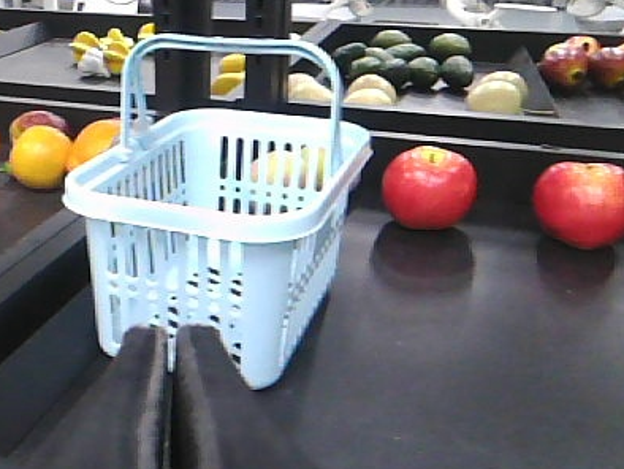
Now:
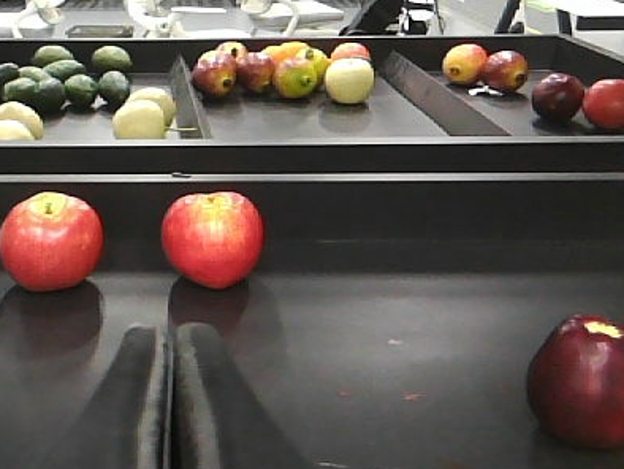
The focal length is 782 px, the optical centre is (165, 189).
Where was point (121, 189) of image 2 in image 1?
[488, 153]
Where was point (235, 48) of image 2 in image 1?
[586, 42]
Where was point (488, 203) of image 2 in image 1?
out of view
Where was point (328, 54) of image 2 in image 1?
out of view
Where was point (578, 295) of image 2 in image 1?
out of view
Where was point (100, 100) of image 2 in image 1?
[441, 83]
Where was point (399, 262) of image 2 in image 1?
out of view
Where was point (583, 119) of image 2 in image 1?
out of view
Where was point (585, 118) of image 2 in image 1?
out of view
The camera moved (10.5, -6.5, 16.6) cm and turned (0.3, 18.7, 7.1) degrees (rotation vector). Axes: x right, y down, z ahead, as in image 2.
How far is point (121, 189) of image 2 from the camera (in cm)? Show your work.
In image 1: (488, 153)
Lens distortion: small
With the camera's turn undone = (488, 153) rotated by (-0.3, -18.7, -7.1) degrees = (211, 138)
Shift in x = 211 - 121 = 90 px
Pixels from centre = 211 - 165 = 46 px
Depth = (focal length * move right - pixels from centre * move ahead) / shift = (782 * 10.5 - 46 * 16.6) / 90 = (8211 - 763.6) / 90 = 7447.4 / 90 = 82.7 cm
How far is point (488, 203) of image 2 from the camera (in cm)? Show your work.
In image 1: out of view, so can't triangulate
Depth ≈ 83.1 cm
